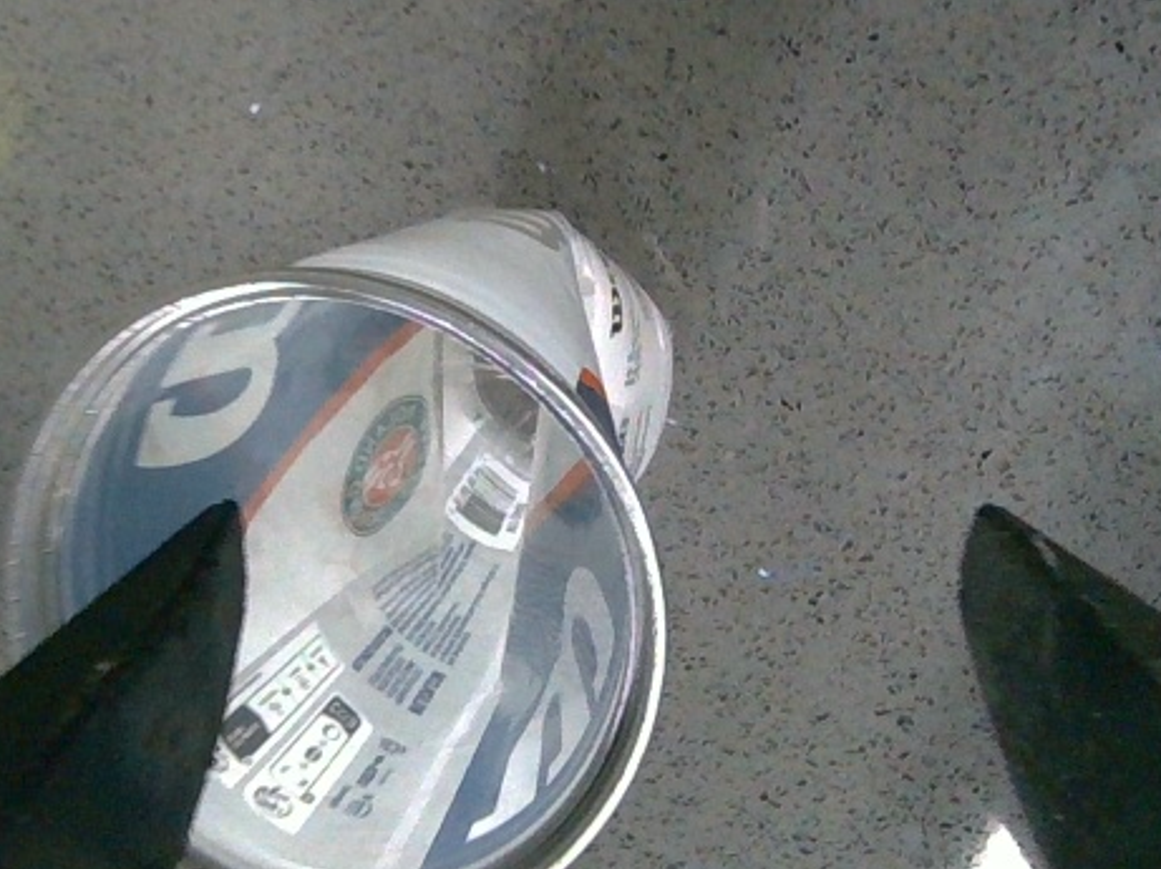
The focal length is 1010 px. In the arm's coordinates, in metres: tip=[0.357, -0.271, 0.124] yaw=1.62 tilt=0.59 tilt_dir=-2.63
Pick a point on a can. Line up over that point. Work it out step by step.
Can: pixel (361, 774)
Where the gripper would land: (610, 524)
Offset right in the picture ~ -0.040 m
Offset up in the picture ~ -0.045 m
Picture right, in the arm's axes = (cos(yaw), sin(yaw)) = (cos(1.62), sin(1.62)) = (-0.049, 0.999)
Picture up, in the arm's axes = (-sin(yaw), cos(yaw)) = (-0.999, -0.049)
Move = offset right * picture right + offset up * picture up = -0.040 * (-0.049, 0.999) + (-0.045) * (-0.999, -0.049) = (0.047, -0.038) m
Target = tip + move = (0.357, -0.271) + (0.047, -0.038) = (0.404, -0.309) m
Distance to move = sqrt(0.047**2 + (-0.038)**2) = 0.060 m
Lined up already (within 0.02 m)? 0.060 >= 0.02, so no
